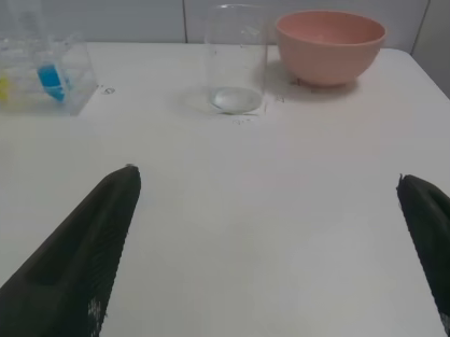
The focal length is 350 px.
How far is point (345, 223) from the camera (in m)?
0.302
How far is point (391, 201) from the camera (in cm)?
32.2
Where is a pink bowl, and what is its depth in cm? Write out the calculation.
Location: (332, 65)
Edge pixels: (279, 48), (380, 48)
Apparent size = 380 − 279 = 101 px
True size ≈ 12.6 cm
Depth = focal length × true size / apparent size = 350 × 12.6 / 101 = 43.7 cm
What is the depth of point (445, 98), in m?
0.473
